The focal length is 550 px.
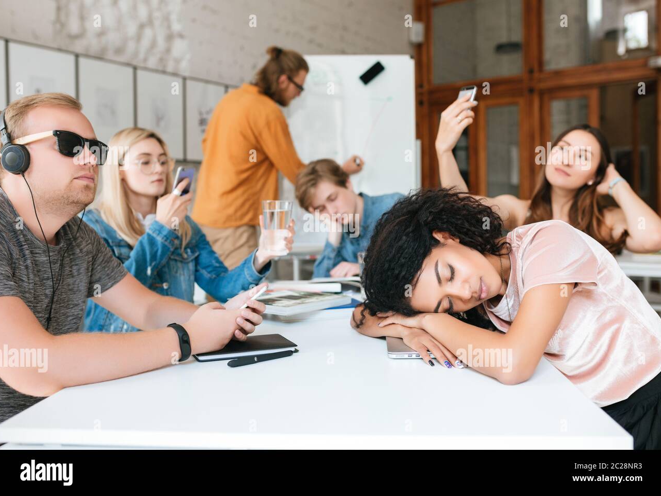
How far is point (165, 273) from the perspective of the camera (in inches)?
73.5

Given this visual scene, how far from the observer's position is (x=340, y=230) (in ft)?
8.69

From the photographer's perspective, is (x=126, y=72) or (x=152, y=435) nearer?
(x=152, y=435)

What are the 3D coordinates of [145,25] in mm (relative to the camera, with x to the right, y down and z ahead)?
(-1238, -1490, 3664)

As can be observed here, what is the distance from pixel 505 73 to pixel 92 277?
5.78 metres

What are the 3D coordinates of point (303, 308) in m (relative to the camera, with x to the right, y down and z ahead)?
(-0.07, 0.16, 1.40)

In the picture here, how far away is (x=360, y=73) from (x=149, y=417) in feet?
11.2

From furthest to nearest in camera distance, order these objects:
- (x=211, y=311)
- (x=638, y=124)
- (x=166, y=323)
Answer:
1. (x=638, y=124)
2. (x=166, y=323)
3. (x=211, y=311)

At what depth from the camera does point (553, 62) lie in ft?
19.1

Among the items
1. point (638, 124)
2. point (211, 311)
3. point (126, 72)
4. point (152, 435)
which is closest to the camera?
point (152, 435)

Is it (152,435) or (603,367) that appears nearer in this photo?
(152,435)

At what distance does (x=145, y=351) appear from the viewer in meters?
0.97

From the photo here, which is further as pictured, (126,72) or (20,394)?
(126,72)

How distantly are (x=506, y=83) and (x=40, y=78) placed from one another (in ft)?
15.6

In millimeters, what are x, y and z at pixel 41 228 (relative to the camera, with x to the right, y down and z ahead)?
(-581, -39, 1099)

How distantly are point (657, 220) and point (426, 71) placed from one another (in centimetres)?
446

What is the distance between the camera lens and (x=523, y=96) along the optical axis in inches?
234

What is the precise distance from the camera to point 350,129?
3849 mm

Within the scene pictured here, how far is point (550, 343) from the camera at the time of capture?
113cm

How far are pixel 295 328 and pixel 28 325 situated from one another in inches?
24.5

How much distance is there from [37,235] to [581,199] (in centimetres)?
221

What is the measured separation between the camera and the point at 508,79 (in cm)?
599
